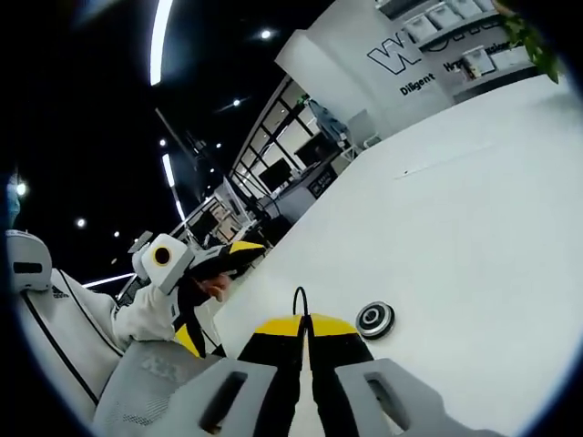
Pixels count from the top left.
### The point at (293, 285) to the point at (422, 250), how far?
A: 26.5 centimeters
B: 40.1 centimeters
A

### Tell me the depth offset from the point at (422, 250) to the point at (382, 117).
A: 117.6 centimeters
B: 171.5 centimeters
B

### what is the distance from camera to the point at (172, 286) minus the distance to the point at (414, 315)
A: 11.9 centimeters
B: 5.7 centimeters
B

